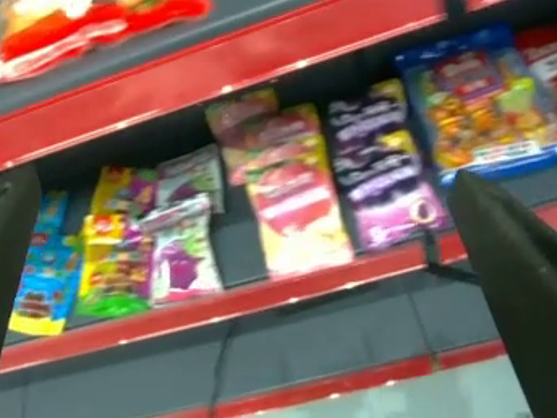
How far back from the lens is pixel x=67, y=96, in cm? That's 37.8 cm.
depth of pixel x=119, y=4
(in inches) 14.7 in.
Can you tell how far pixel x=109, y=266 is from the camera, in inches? Somewhere near 29.8 in.
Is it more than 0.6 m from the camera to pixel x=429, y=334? Yep
